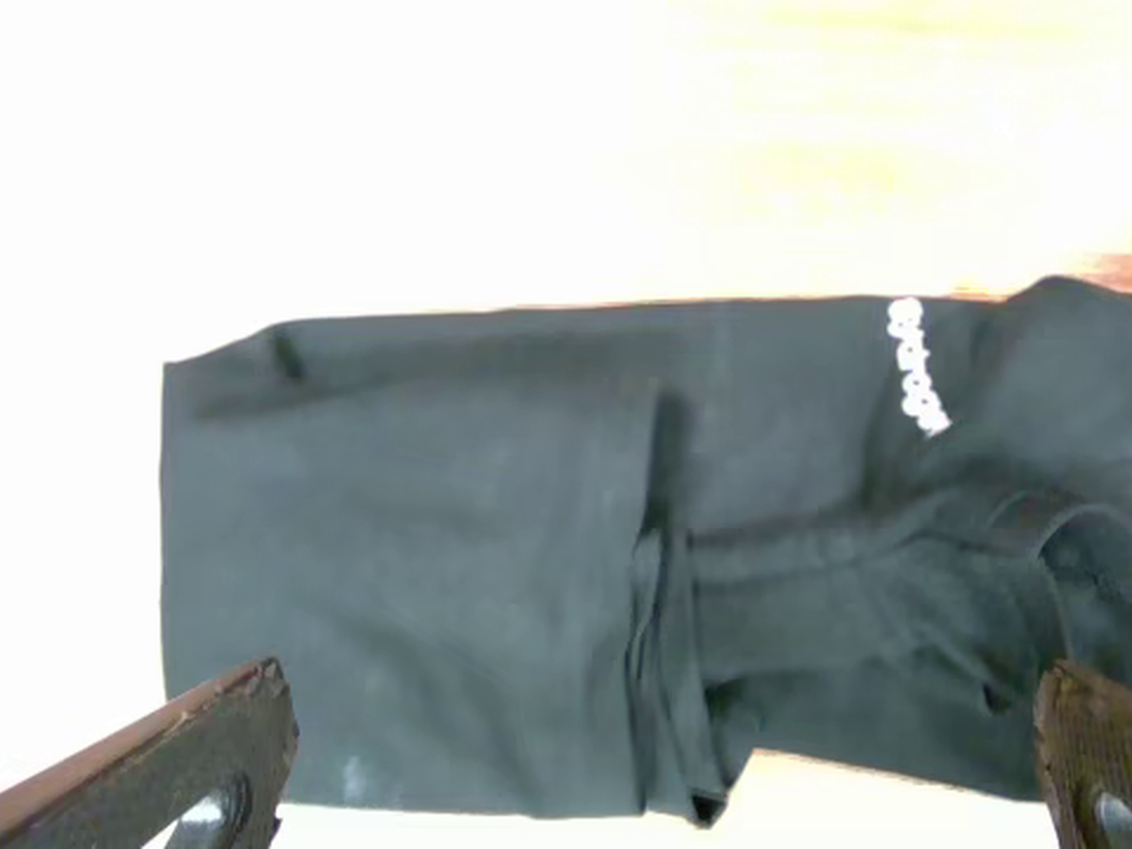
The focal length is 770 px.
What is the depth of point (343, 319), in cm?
26.8
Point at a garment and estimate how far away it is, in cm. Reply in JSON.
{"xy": [602, 545], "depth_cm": 24.5}
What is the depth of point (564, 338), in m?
0.28
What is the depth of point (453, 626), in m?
0.24
